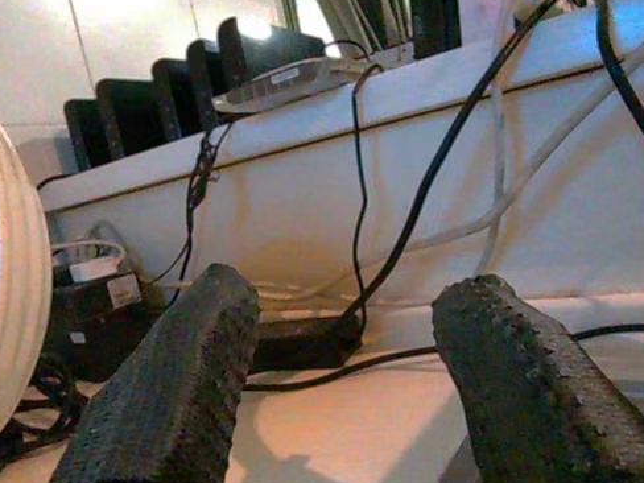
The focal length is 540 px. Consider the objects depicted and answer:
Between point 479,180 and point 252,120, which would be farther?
point 252,120

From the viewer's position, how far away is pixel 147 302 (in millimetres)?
632

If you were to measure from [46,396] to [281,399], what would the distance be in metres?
0.228

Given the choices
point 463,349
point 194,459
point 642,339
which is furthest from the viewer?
point 642,339

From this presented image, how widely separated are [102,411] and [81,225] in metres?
0.743

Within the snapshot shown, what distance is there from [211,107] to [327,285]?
0.869ft

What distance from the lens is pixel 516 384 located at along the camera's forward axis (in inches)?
2.90

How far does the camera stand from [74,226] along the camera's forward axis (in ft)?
2.445

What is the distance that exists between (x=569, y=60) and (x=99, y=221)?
0.595 meters

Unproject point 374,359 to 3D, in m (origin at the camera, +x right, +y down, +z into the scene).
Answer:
(0.043, 0.101, 0.444)

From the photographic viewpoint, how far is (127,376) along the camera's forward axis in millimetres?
69

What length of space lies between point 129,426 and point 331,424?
32.9 centimetres

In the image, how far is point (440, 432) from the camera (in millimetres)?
330

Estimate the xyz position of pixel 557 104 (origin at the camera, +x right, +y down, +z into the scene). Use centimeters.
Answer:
(16.1, -9.4, 36.4)

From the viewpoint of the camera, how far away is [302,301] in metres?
0.521

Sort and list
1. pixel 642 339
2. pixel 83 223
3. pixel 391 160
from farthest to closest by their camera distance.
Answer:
pixel 83 223 > pixel 391 160 > pixel 642 339

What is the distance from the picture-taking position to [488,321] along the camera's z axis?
0.284ft

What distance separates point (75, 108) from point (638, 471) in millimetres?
820

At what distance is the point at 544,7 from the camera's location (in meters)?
0.350

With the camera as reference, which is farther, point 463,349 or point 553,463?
point 463,349

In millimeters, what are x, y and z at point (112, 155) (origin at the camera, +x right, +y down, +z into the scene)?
(-281, -115, 701)

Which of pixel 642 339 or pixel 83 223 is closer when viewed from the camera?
pixel 642 339

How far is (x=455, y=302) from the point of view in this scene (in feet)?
0.334
